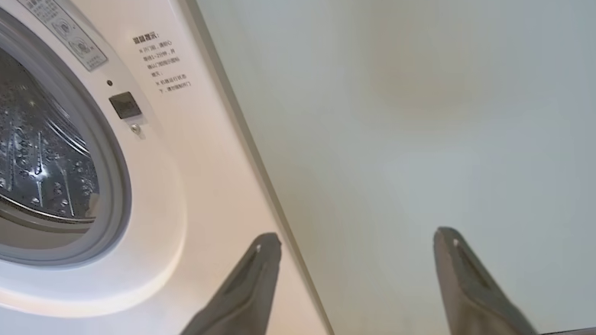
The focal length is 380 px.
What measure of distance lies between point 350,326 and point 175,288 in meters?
0.228

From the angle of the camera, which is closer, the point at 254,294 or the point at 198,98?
the point at 254,294

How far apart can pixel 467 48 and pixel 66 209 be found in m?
0.539

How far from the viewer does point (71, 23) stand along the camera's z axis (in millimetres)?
345

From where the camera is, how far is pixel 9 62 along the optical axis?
442 mm

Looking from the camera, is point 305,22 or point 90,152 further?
point 90,152

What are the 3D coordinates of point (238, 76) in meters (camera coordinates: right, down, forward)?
(-0.047, -0.074, 0.323)

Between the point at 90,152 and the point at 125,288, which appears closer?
the point at 90,152

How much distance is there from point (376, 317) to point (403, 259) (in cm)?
10.9

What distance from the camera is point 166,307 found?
0.501m

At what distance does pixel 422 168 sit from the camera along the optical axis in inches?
13.33

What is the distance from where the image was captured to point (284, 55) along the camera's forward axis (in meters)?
0.308

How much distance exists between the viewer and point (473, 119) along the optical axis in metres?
0.306

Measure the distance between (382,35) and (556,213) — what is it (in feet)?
0.834

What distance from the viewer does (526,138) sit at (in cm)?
30.6

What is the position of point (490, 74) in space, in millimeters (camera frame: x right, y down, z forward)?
(156, -76, 285)

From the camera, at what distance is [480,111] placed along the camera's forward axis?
0.302 m

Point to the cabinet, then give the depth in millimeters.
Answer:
(481, 111), 302 millimeters
